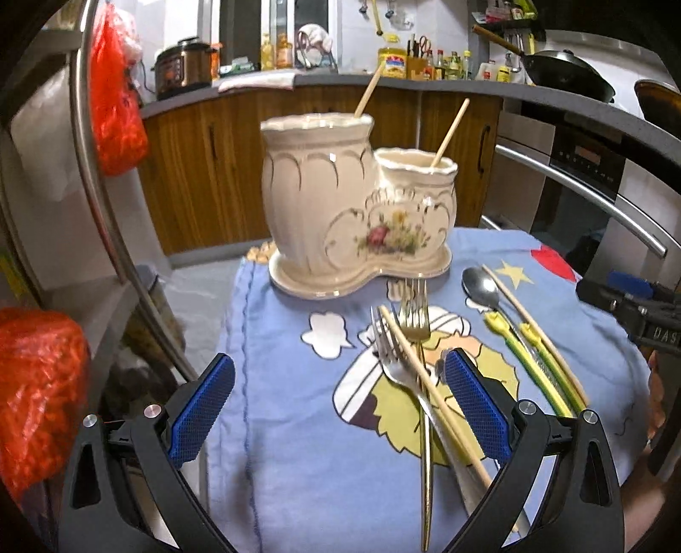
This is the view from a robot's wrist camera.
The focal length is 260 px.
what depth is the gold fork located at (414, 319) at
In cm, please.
About 22.1cm from the camera.

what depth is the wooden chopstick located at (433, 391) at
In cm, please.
About 14.8cm from the camera.

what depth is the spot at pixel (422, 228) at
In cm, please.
About 20.4cm from the camera.

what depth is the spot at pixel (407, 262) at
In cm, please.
About 23.5cm from the camera.

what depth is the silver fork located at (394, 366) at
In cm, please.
About 17.9cm from the camera.

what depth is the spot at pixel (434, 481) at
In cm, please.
About 11.5cm from the camera.

